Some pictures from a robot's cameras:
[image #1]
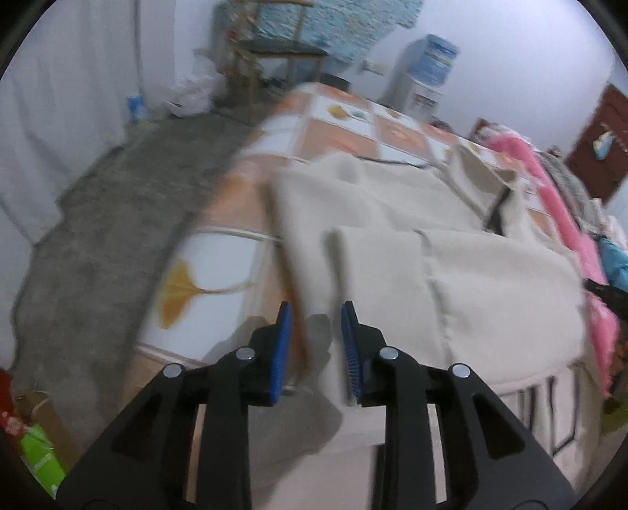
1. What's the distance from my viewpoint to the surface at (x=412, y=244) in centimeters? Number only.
16.8
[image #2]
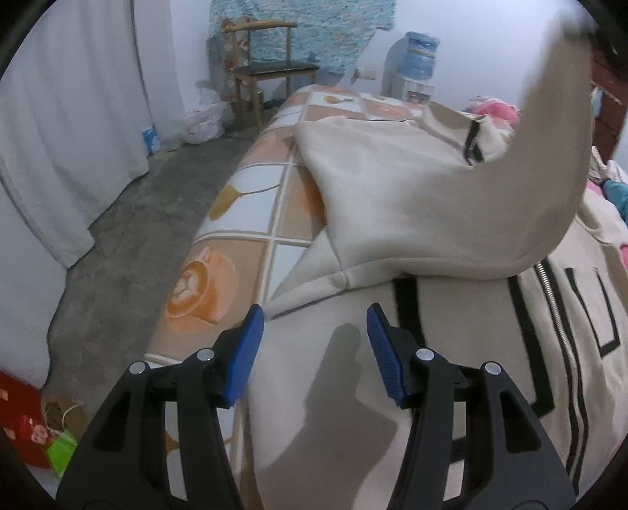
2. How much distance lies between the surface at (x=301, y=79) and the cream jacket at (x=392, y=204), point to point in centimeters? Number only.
169.9
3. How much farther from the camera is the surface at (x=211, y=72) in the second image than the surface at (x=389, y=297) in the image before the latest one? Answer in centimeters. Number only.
119.3
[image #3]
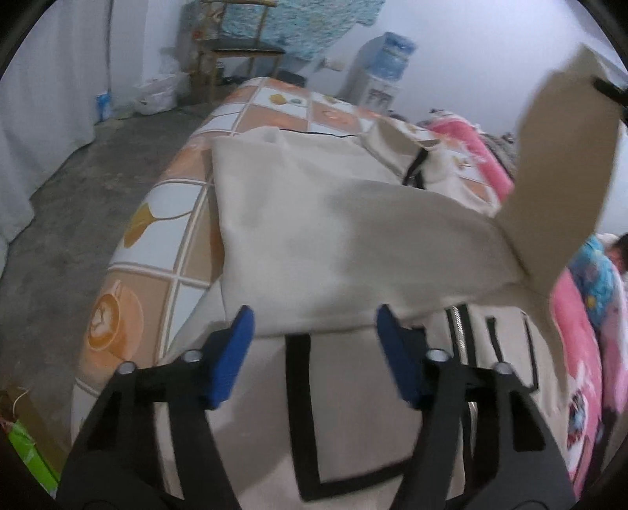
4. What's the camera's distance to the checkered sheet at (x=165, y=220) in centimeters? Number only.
17.2
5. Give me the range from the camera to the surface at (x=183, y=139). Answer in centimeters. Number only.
93.4
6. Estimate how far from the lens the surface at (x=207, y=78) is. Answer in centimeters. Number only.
121.3
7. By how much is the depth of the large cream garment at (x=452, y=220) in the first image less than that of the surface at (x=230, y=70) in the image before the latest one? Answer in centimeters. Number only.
103.3
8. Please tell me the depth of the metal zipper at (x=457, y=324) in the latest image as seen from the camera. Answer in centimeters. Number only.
20.1
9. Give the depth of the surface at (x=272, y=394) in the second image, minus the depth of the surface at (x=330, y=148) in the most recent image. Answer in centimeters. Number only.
-18.0
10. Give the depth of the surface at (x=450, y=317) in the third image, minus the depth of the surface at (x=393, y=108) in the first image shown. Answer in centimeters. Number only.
-135.5
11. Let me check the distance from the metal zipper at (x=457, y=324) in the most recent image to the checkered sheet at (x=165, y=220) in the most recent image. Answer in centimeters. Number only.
28.6
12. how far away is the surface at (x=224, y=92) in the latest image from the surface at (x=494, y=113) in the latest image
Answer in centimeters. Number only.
246.8
